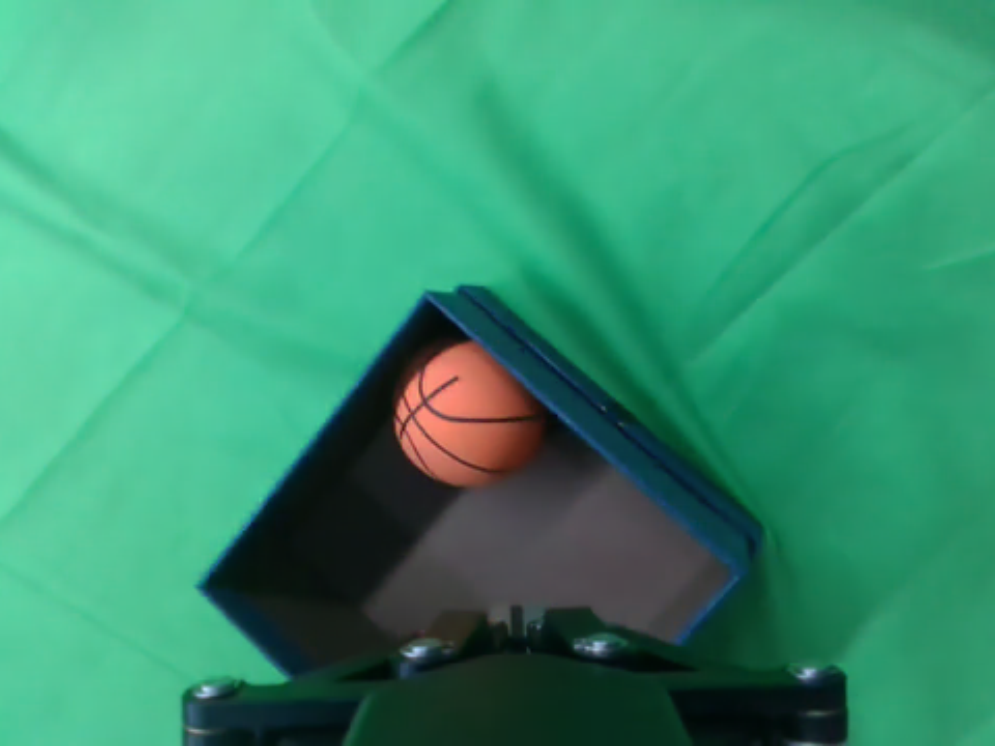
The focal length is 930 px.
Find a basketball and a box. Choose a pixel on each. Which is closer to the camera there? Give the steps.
Basketball: pixel (471, 421), depth ≈ 34.5 cm
Box: pixel (374, 548), depth ≈ 41.9 cm
Compare the depths: 34.5 < 41.9
Closer: basketball
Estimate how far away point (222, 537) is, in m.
0.440
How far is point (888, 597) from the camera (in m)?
0.375
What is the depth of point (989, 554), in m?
0.365
